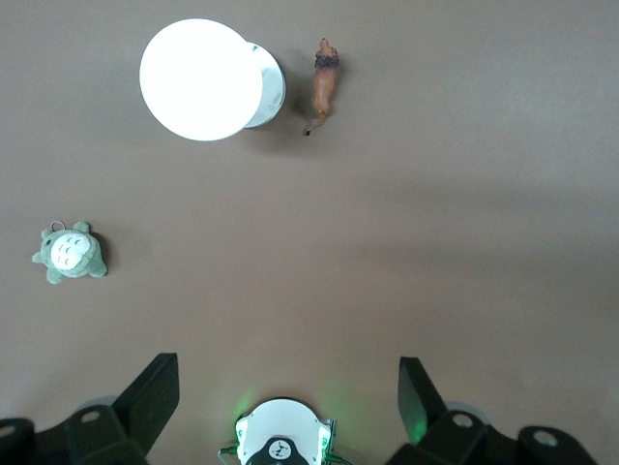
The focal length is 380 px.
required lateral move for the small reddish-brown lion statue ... Right
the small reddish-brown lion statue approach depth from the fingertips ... 37.3 cm
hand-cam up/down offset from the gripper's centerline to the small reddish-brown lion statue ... Up 24.3 cm
